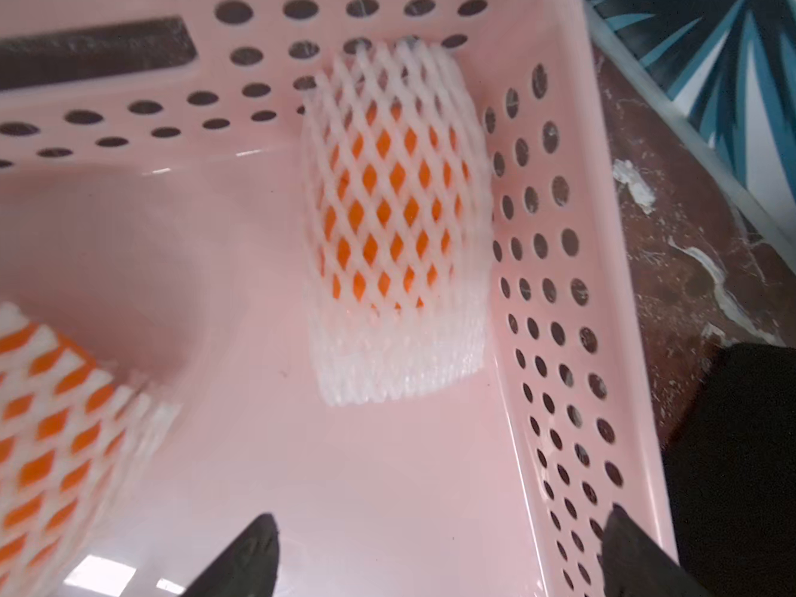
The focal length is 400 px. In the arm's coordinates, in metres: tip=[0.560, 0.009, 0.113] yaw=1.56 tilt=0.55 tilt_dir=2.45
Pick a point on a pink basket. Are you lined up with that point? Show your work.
Pink basket: at (135, 236)
Spot straight below the gripper: (369, 417)
Gap right in the image ≈ -0.082 m
Gap up in the image ≈ 0.070 m
Image right, in the arm's axes = (cos(yaw), sin(yaw)) = (cos(1.56), sin(1.56)) = (0.011, 1.000)
Image up, in the arm's axes = (-sin(yaw), cos(yaw)) = (-1.000, 0.011)
Move = gap right × image right + gap up × image up = -0.082 × (0.011, 1.000) + 0.070 × (-1.000, 0.011) = (-0.071, -0.081) m
Target = tip + move = (0.560, 0.009) + (-0.071, -0.081) = (0.489, -0.072) m
Length of the move = √((-0.071)² + (-0.081)²) = 0.108 m
Lined up (within 0.02 m)? 0.108 ≥ 0.02, so no
